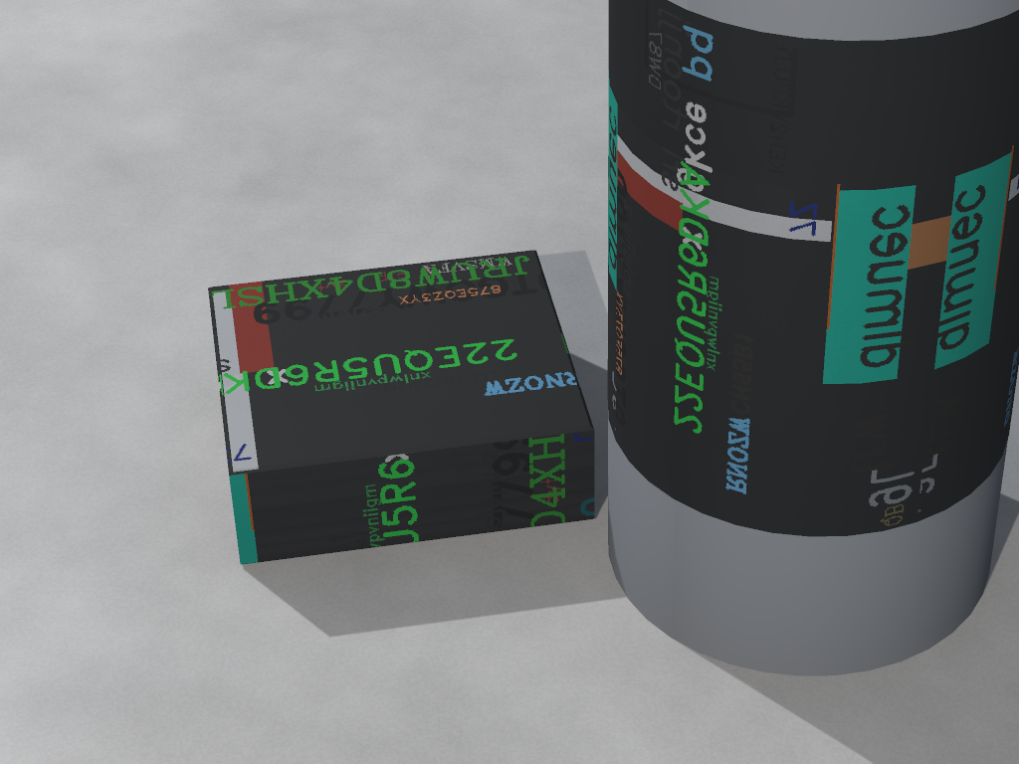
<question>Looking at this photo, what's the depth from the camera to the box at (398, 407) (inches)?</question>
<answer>20.7 in</answer>
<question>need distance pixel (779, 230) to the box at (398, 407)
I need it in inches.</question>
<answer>5.1 in</answer>
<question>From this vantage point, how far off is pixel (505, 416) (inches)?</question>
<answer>20.6 in</answer>
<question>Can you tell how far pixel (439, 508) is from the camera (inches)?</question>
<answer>20.7 in</answer>
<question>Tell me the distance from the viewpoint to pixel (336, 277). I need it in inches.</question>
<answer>22.4 in</answer>
